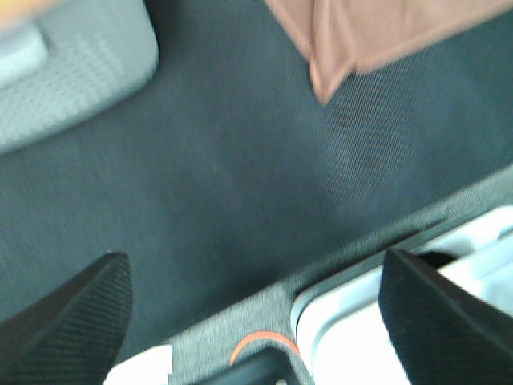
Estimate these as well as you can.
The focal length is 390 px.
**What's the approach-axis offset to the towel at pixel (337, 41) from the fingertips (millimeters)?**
282 millimeters.

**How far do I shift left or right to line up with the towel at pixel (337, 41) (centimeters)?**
8.0 centimeters right.

